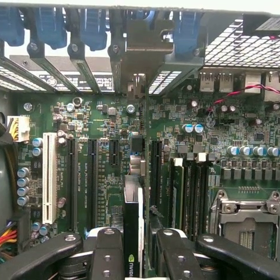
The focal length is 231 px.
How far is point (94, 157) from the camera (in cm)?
22.5
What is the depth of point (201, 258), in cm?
8.9
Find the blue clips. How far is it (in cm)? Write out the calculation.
Pixel: (48, 24)
Opposite edges: (37, 30), (64, 25)
Size in the image = sqrt((64 - 37)^2 + (30 - 25)^2) = 27 px
Actual size: about 1.2 cm
Depth = focal length * actual size / size in the image = 231 * 1.2 / 27 = 10.3 cm
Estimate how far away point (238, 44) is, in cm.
14.1
